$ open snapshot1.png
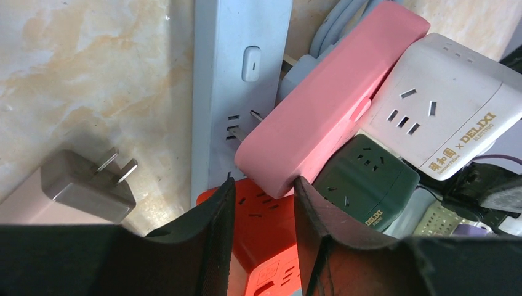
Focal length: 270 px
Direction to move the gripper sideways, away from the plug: right.
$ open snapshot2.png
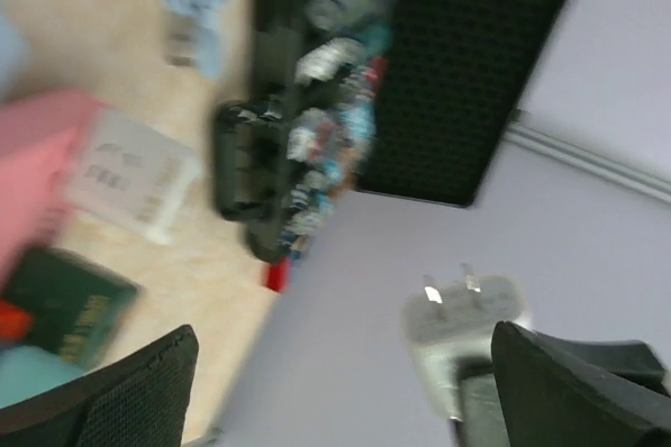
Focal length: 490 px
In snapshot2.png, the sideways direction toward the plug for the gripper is right.
